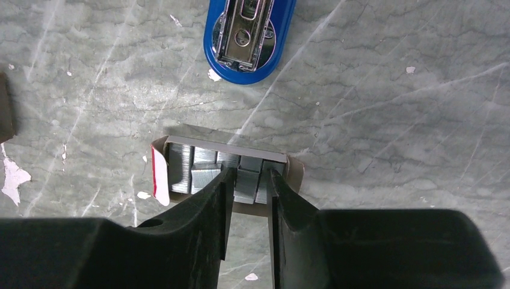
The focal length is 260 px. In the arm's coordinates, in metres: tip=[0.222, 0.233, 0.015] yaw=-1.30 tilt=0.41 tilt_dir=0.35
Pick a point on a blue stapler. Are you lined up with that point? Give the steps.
Blue stapler: pixel (248, 23)
Going straight down, the gripper lands at: (249, 174)
Error right in the image ≈ 0.003 m
Error up in the image ≈ 0.080 m
Image right, in the arm's axes = (cos(yaw), sin(yaw)) = (cos(-1.30), sin(-1.30)) = (0.267, -0.964)
Image up, in the arm's axes = (-sin(yaw), cos(yaw)) = (0.964, 0.267)
Move = error right × image right + error up × image up = 0.003 × (0.267, -0.964) + 0.080 × (0.964, 0.267) = (0.078, 0.018) m
Target = tip + move = (0.222, 0.233) + (0.078, 0.018) = (0.300, 0.251) m
Distance to move = √(0.078² + 0.018²) = 0.080 m
Lined up (within 0.02 m)? 0.080 ≥ 0.02, so no
